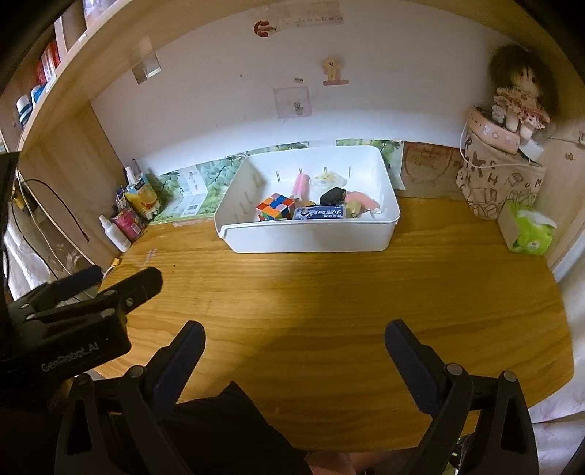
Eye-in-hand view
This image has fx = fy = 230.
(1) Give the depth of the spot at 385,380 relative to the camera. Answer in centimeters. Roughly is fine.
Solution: 25 cm
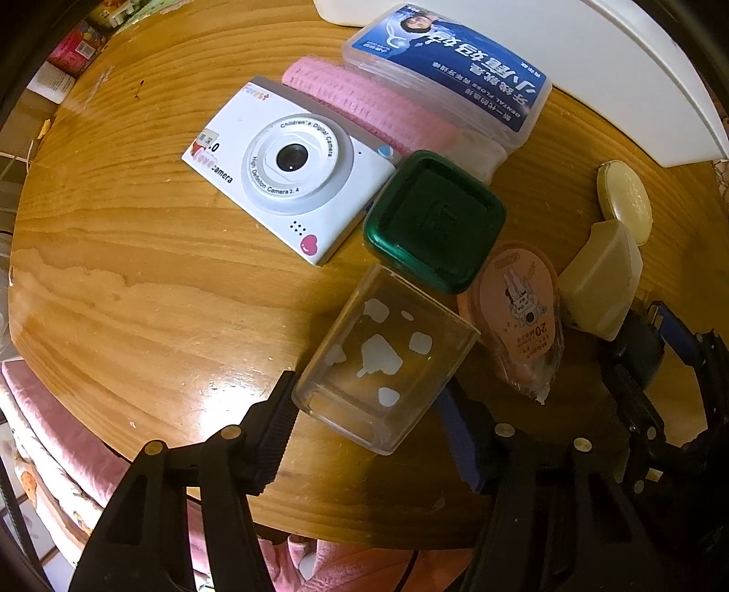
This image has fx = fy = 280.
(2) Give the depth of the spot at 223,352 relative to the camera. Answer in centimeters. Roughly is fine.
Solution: 12 cm
